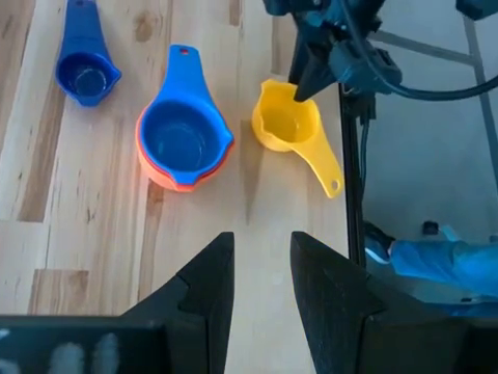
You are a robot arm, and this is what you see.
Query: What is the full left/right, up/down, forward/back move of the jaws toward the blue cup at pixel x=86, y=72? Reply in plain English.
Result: 16.1 cm left, 5.2 cm up and 25.9 cm forward to get there.
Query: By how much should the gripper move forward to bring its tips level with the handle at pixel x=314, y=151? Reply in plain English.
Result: Approx. 26.0 cm.
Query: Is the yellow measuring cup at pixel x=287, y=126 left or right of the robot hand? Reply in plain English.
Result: My answer: right.
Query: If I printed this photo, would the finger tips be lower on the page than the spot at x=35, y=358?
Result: No.
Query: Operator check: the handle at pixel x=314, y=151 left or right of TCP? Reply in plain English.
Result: I'm going with right.
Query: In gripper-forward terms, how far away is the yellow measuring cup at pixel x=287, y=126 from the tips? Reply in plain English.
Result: 29.2 cm more.
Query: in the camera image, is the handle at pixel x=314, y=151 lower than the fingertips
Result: No.
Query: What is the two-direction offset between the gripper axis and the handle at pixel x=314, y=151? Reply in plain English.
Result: The in-plane displacement from the gripper axis to the handle at pixel x=314, y=151 amounts to 7.4 cm right and 2.9 cm down.
